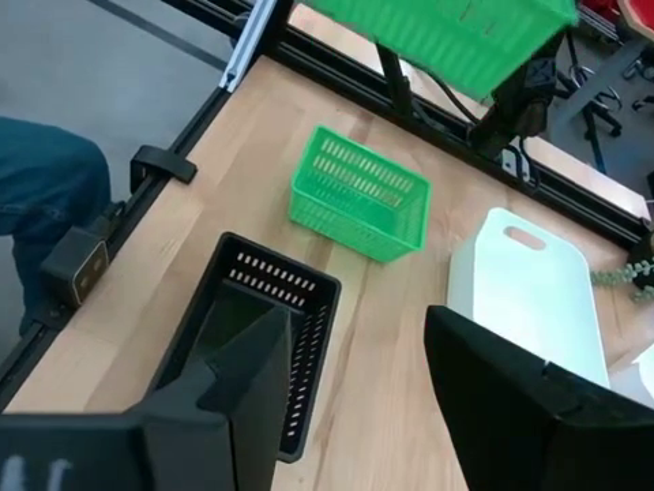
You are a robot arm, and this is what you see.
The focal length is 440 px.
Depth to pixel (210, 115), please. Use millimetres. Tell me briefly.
515mm.
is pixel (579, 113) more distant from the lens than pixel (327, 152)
Yes
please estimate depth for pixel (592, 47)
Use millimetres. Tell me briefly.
Roughly 3475mm.
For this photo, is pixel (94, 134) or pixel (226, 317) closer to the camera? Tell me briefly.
The closer one is pixel (226, 317).
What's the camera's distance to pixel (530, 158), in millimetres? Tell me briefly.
It's 700mm away.
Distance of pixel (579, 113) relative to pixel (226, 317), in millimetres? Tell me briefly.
Looks like 3237mm.
